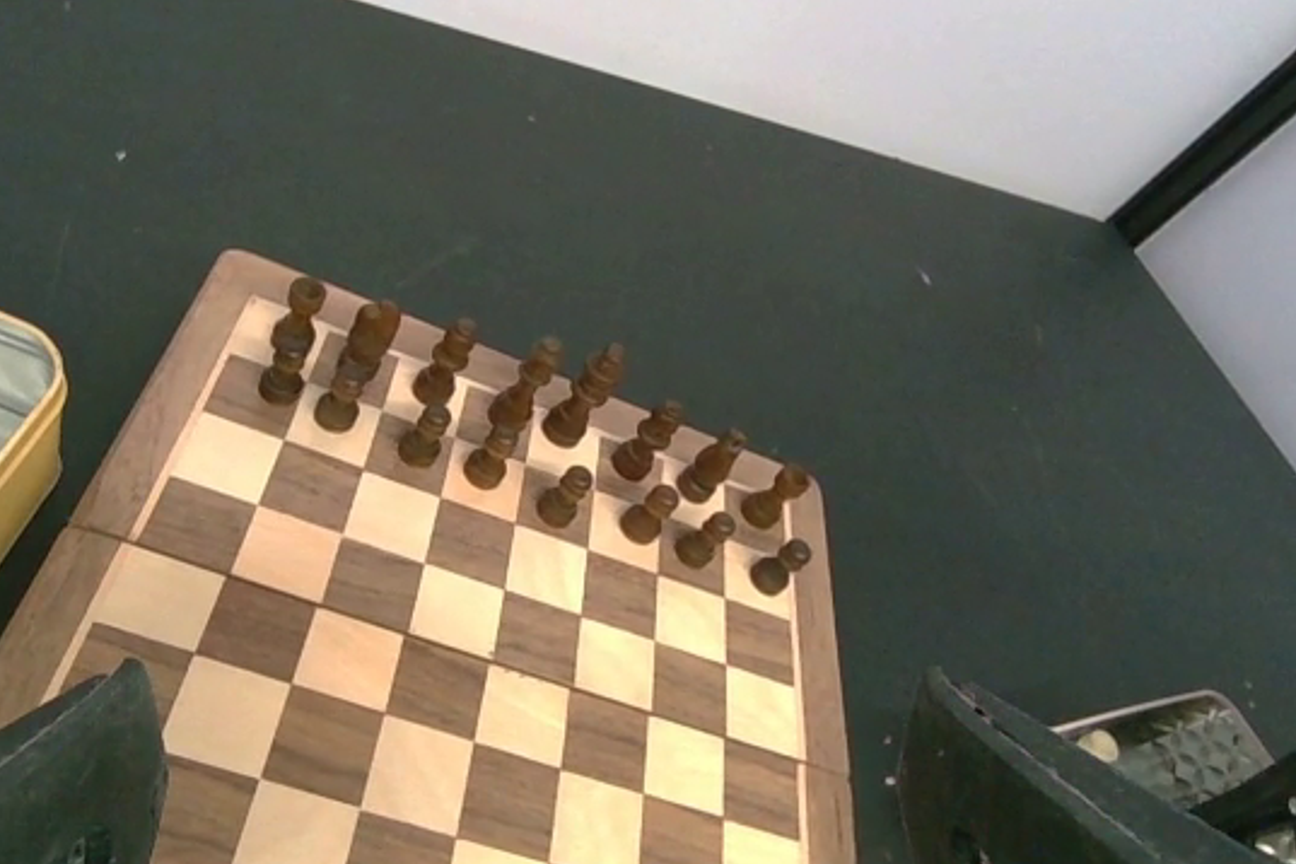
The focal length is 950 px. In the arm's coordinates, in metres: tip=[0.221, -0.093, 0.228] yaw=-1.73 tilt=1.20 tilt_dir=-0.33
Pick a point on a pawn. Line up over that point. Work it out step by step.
Pawn: pixel (648, 517)
Spot straight below the gripper: below the picture
Error right in the picture ≈ 0.126 m
Error up in the picture ≈ 0.175 m
Picture right, in the arm's axes = (cos(yaw), sin(yaw)) = (cos(-1.73), sin(-1.73)) = (-0.159, -0.987)
Picture up, in the arm's axes = (-sin(yaw), cos(yaw)) = (0.987, -0.159)
Move = error right × picture right + error up × picture up = 0.126 × (-0.159, -0.987) + 0.175 × (0.987, -0.159) = (0.153, -0.152) m
Goal = tip + move = (0.221, -0.093) + (0.153, -0.152) = (0.374, -0.245) m
Length of the move = √(0.153² + (-0.152)²) = 0.216 m
Lined up already (within 0.02 m)? 0.216 ≥ 0.02, so no
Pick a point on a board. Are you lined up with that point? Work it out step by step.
Board: pixel (486, 742)
Spot straight below the gripper: below the picture
Error right in the picture ≈ 0.067 m
Error up in the picture ≈ 0.080 m
Picture right, in the arm's axes = (cos(yaw), sin(yaw)) = (cos(-1.73), sin(-1.73)) = (-0.159, -0.987)
Picture up, in the arm's axes = (-sin(yaw), cos(yaw)) = (0.987, -0.159)
Move = error right × picture right + error up × picture up = 0.067 × (-0.159, -0.987) + 0.080 × (0.987, -0.159) = (0.068, -0.079) m
Goal = tip + move = (0.221, -0.093) + (0.068, -0.079) = (0.289, -0.172) m
Length of the move = √(0.068² + (-0.079)²) = 0.104 m
Lined up (within 0.02 m)? 0.104 ≥ 0.02, so no
